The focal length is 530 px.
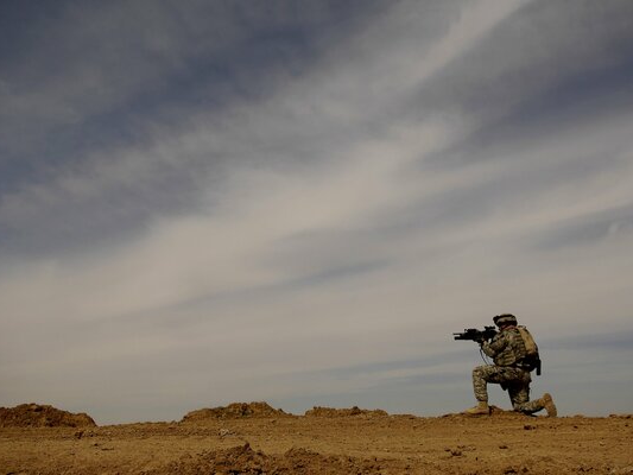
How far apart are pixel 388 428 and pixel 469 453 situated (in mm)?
3118

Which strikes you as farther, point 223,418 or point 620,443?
point 223,418

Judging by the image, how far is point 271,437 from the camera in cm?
968

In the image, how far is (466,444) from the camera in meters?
8.03

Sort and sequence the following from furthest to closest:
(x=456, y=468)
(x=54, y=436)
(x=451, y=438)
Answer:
(x=54, y=436) → (x=451, y=438) → (x=456, y=468)

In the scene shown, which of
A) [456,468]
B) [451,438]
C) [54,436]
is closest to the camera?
[456,468]

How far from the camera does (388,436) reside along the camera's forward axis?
9288 millimetres

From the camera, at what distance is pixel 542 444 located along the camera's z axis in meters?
7.69

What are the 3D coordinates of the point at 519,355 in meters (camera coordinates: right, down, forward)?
(4.82, 2.81, 12.38)

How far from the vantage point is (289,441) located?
9178 millimetres

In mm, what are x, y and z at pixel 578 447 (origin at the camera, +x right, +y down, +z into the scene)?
(3729, 2984, 7399)

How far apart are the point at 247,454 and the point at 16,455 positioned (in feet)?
14.7

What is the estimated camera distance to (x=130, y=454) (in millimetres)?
7980

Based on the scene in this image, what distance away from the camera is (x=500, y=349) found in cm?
1268

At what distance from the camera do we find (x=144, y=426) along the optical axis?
1152 centimetres

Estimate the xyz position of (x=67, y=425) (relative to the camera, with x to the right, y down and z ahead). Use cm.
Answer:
(-638, 483, 1356)

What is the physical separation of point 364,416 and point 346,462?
5969 mm

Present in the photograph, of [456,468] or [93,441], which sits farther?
[93,441]

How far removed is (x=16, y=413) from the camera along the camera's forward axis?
1367 cm

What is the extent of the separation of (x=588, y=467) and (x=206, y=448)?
5484 mm

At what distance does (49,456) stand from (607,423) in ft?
30.8

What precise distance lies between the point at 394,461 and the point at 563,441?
2.98m
